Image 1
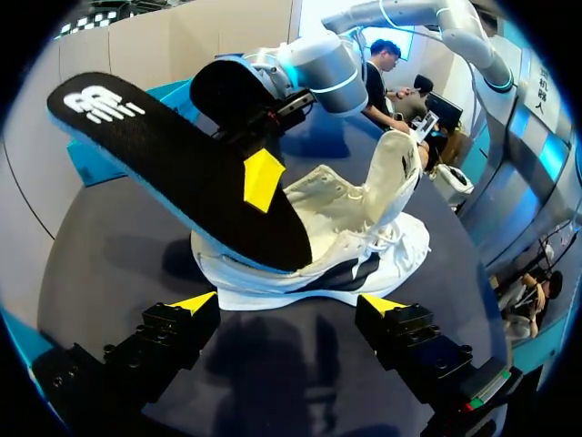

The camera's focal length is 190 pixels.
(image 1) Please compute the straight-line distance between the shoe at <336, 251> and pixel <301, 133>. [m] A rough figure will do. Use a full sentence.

The shoe at <336, 251> and pixel <301, 133> are 0.42m apart.

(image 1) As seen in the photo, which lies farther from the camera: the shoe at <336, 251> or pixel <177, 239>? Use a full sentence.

Between the shoe at <336, 251> and pixel <177, 239>, the greater distance from the camera belongs to pixel <177, 239>.

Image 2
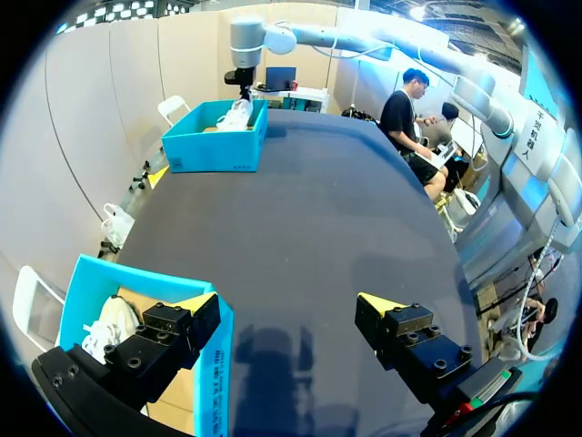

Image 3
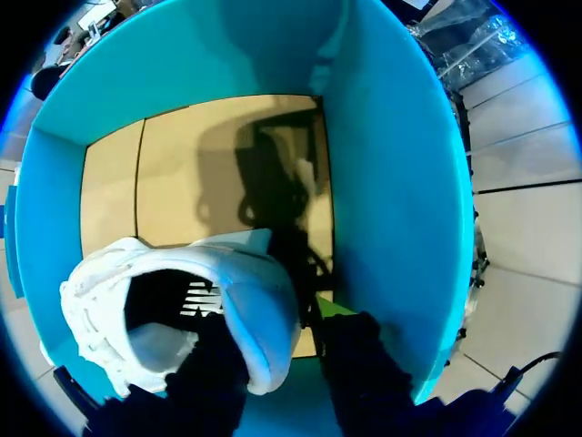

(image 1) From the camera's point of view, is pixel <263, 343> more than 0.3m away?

no

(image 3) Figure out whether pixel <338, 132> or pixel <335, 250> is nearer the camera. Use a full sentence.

Between pixel <335, 250> and pixel <338, 132>, the lens is nearest to pixel <338, 132>.

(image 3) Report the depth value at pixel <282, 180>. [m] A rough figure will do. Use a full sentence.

Along the camera's viewing axis, pixel <282, 180> is 0.17m out.

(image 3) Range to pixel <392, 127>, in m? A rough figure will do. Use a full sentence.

The distance from the camera to pixel <392, 127> is 0.07m.

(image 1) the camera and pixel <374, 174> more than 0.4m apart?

no

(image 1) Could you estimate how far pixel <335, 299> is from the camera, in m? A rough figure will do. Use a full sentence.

Pixel <335, 299> is at a depth of 0.21m.

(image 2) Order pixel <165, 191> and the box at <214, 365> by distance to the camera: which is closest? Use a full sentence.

Comparing pixel <165, 191> and the box at <214, 365>, the smaller distance from the camera belongs to the box at <214, 365>.

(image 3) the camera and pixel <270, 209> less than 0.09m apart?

no

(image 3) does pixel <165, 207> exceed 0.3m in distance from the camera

no

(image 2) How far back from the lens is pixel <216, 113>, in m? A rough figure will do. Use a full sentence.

Pixel <216, 113> sits 0.73m from the camera.

